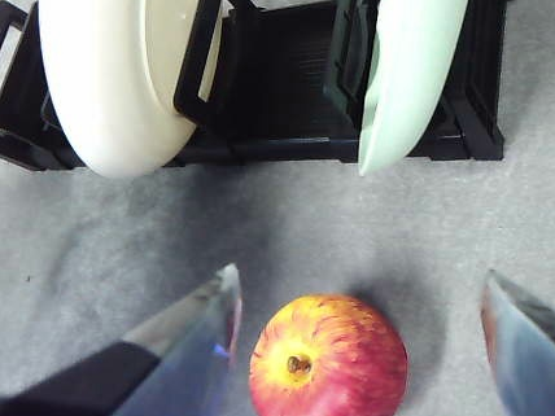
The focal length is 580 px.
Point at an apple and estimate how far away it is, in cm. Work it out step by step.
Pixel: (330, 363)
Endpoints: (250, 373), (406, 373)
Span in the image = 406 − 250 = 156 px
Actual span ≈ 7.4 cm
Distance from the camera = focal length × actual span ÷ span in the image = 580 × 7.4 ÷ 156 = 27.5 cm
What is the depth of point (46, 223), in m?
0.47
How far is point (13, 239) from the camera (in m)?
0.48
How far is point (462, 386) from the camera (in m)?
0.29
